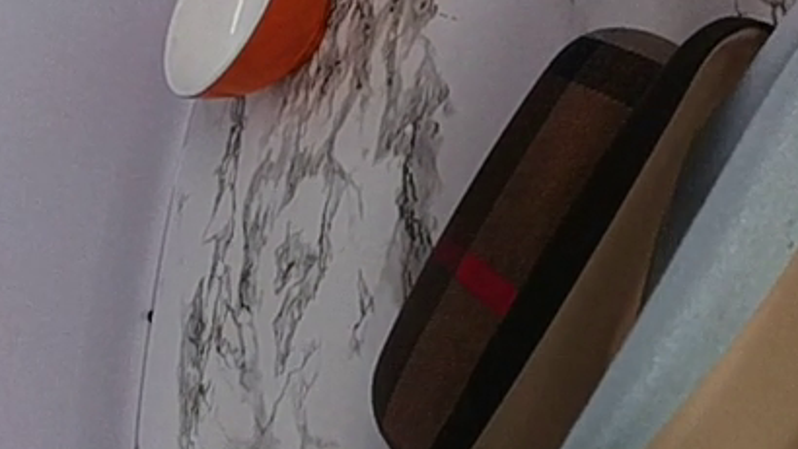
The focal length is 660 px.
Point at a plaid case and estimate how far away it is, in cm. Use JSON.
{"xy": [545, 156], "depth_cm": 18.9}
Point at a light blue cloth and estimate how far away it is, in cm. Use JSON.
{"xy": [758, 181], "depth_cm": 9.8}
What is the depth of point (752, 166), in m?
0.097
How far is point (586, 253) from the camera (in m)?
0.134
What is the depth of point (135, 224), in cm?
42.5
